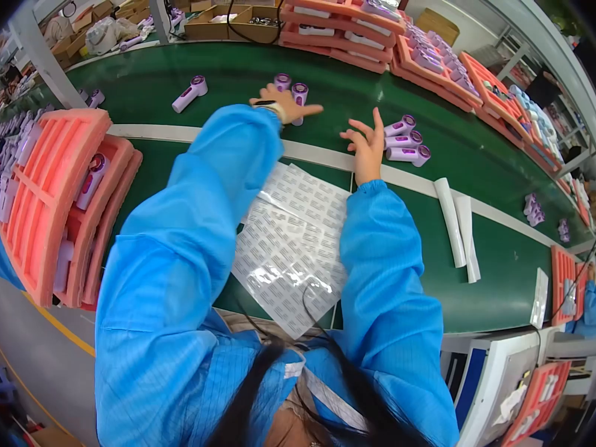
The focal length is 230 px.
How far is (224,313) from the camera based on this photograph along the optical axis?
0.452 meters

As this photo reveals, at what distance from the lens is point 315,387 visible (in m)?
0.201

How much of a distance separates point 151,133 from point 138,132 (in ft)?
0.123

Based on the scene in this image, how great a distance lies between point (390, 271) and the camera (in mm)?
289

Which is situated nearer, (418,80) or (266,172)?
(266,172)

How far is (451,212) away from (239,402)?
0.497m

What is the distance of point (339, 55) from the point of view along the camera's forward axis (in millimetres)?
526

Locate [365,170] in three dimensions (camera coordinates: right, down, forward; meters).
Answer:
(0.116, -0.091, 0.374)

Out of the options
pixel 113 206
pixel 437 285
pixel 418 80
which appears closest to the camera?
pixel 113 206

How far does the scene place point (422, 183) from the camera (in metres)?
0.453

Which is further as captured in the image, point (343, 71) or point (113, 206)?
point (343, 71)

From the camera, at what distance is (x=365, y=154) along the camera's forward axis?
0.368m

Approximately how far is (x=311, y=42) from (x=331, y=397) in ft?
2.479

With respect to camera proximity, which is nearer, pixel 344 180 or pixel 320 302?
pixel 320 302

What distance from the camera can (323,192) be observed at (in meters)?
0.407

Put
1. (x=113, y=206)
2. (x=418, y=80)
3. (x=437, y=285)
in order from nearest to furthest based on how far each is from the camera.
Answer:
(x=113, y=206), (x=437, y=285), (x=418, y=80)

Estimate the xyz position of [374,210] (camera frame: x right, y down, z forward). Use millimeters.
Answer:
(118, -21, 338)

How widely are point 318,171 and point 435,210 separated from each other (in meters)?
0.273

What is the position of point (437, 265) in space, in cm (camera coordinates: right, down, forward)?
(29.0, 8.5, 40.9)

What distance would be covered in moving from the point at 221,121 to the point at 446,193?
0.464 metres

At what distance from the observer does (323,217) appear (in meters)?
0.400

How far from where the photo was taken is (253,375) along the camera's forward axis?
16.1 centimetres

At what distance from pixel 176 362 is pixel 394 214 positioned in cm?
36.2
